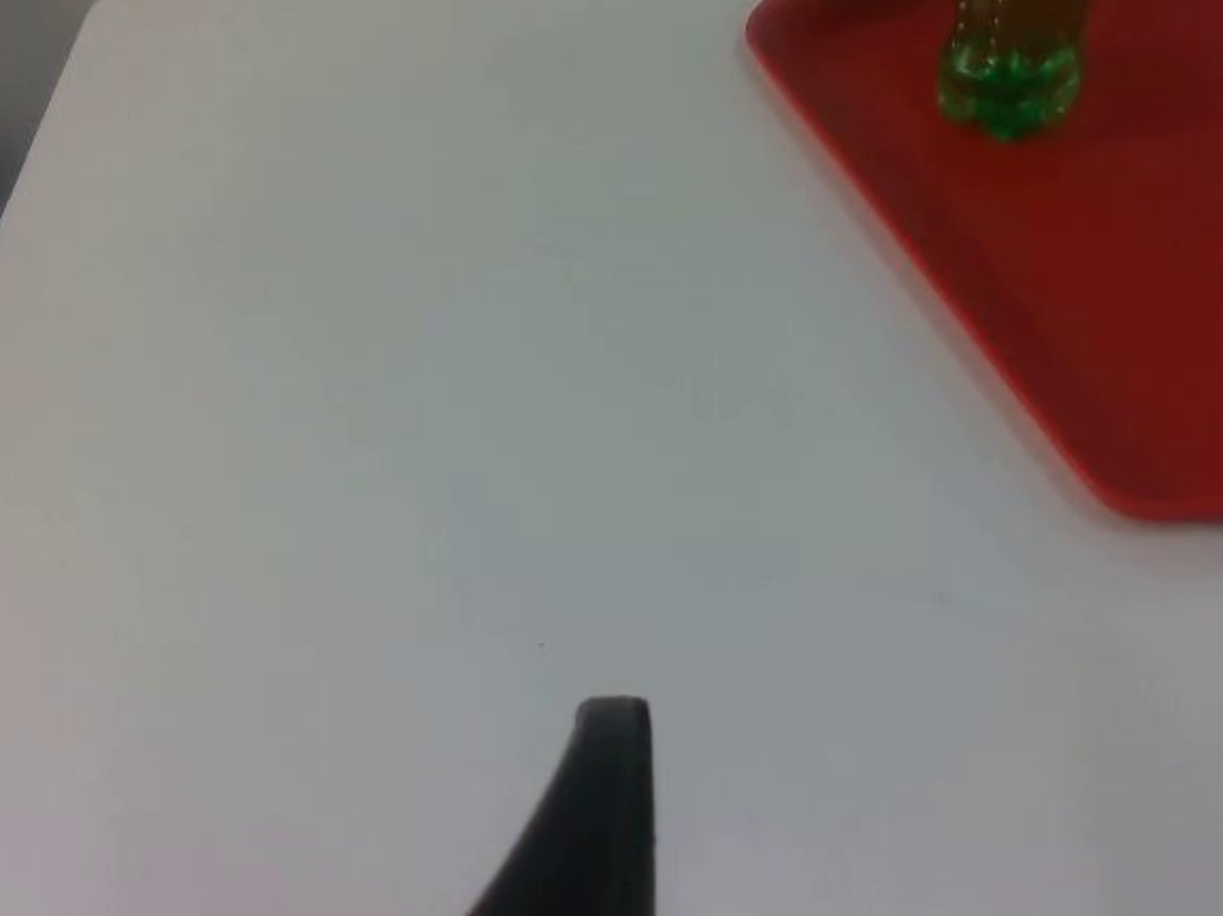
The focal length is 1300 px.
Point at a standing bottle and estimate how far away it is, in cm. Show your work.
Pixel: (1015, 11)
Endpoints: (960, 1), (1084, 20)
Apparent size = √((1084 - 960)² + (20 - 1)²) = 125 px
True size ≈ 5.3 cm
Depth = focal length × true size / apparent size = 1300 × 5.3 / 125 = 55.1 cm
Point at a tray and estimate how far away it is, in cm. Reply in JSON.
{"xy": [1100, 301], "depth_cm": 52.9}
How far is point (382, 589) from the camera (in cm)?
46.9
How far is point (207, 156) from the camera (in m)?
0.641
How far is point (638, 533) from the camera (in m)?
0.475
